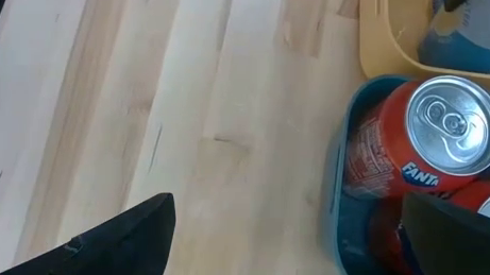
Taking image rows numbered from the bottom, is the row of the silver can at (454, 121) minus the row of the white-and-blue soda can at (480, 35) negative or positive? negative
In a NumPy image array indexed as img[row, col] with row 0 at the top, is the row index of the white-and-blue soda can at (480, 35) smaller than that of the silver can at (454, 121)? yes
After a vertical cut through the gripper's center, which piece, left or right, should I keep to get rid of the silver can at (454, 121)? left
